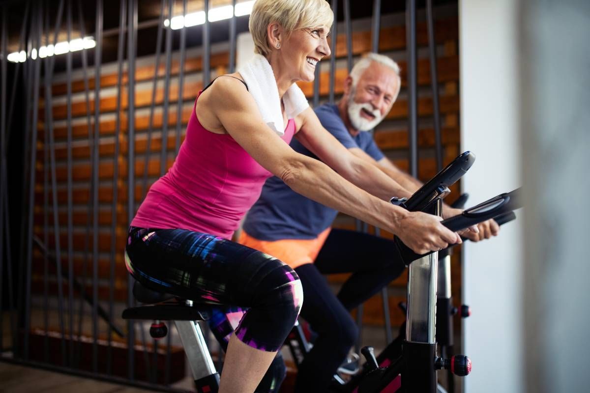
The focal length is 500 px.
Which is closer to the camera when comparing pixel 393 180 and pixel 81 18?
pixel 393 180

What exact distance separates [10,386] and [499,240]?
261 centimetres

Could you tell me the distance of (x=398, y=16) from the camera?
158 inches

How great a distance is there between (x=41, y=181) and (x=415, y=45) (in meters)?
5.11

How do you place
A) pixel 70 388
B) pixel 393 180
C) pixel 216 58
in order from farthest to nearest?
pixel 216 58, pixel 70 388, pixel 393 180

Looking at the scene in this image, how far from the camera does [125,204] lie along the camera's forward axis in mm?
5215

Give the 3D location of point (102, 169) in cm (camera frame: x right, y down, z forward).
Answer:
(-210, -29, 548)

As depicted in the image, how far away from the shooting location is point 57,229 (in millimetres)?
3088

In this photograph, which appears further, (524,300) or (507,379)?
(507,379)

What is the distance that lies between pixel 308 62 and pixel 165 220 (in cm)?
54

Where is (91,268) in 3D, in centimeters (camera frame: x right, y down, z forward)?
(-217, 77, 535)

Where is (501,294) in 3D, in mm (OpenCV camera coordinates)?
(876, 413, 2123)

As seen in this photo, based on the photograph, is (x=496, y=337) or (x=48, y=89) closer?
(x=496, y=337)

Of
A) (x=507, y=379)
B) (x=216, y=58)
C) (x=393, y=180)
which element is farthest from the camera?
(x=216, y=58)

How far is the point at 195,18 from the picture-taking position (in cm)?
392

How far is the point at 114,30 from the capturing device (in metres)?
4.00

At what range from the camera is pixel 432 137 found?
3.78 metres

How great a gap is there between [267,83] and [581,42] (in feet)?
3.11

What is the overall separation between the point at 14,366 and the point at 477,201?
2.90 metres

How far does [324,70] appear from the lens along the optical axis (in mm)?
4238

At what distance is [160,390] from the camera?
8.53 feet

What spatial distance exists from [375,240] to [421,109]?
2.38 metres

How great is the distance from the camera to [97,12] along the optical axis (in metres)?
3.07
